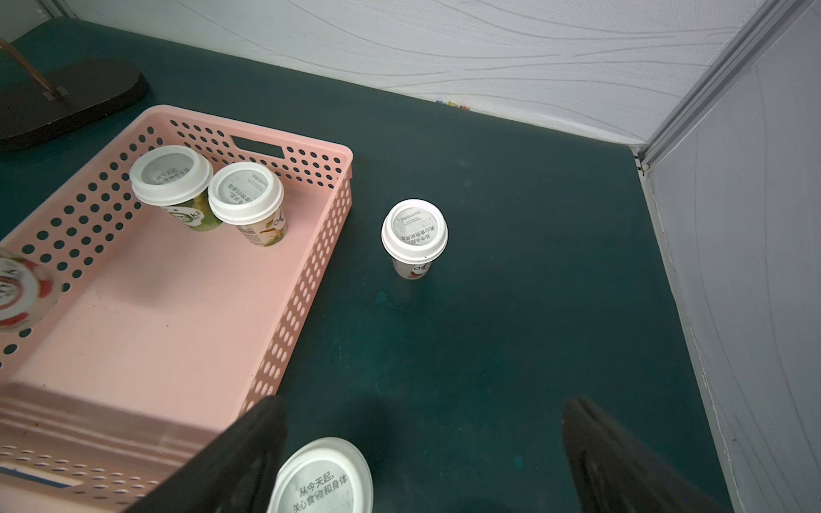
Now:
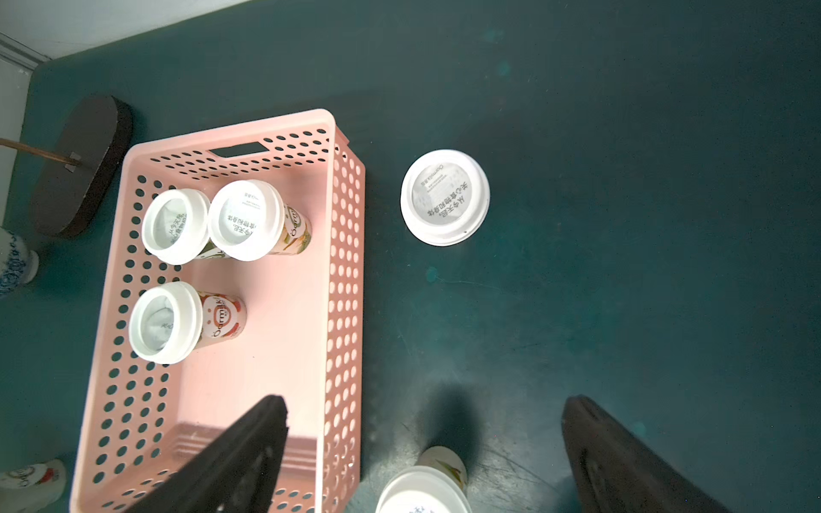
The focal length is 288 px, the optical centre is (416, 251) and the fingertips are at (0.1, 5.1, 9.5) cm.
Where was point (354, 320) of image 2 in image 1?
[302, 312]
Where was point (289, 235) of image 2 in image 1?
[272, 222]
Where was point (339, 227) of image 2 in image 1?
[325, 226]
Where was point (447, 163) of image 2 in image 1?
[424, 211]
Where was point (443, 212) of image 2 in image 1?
[412, 240]
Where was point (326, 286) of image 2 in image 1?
[298, 273]
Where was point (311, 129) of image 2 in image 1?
[330, 156]
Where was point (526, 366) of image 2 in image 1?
[440, 391]
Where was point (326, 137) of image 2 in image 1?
[338, 166]
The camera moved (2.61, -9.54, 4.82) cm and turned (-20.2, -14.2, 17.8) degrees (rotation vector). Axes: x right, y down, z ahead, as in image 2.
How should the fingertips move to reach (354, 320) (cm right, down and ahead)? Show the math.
Same point in image 1: (302, 312)
Lens distortion: small
Corrected for the turn = (302, 312) rotated by (20.2, 14.2, -17.8) degrees = (387, 229)
Shift in y = 229 - 320 = -91 px
Pixels from centre = 229 - 251 = -22 px
Depth = (focal length * move down - pixels from centre * move ahead) / shift = (288 * (-9.54) - (-22) * 4.82) / (-91) = (-2747.52 - (-106.04)) / (-91) = -2641.48 / (-91) = 29.0 cm
Right of the camera ~ -6.3 cm
Down from the camera ~ 6.5 cm
Offset = (right, down, depth) - fingertips = (-6.3, 6.5, 29.0) - (0.1, 5.1, 9.5) = (-6.4, 1.4, 19.5) cm
Between the fingers? no
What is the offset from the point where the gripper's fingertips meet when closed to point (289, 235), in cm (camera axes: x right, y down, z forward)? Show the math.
Same point in image 1: (272, 222)
Lens distortion: small
Corrected for the turn = (272, 222) rotated by (20.2, 14.2, -17.8) degrees = (328, 156)
Shift in y = 156 - 235 = -79 px
Pixels from centre = 156 - 251 = -95 px
Depth = (focal length * move down - pixels from centre * move ahead) / shift = (288 * (-9.54) - (-95) * 4.82) / (-79) = (-2747.52 - (-457.9)) / (-79) = -2289.62 / (-79) = 29.0 cm
Right of the camera ~ -12.9 cm
Down from the camera ~ -1.5 cm
Offset = (right, down, depth) - fingertips = (-12.9, -1.5, 29.0) - (0.1, 5.1, 9.5) = (-13.0, -6.6, 19.5) cm
Between the fingers? no
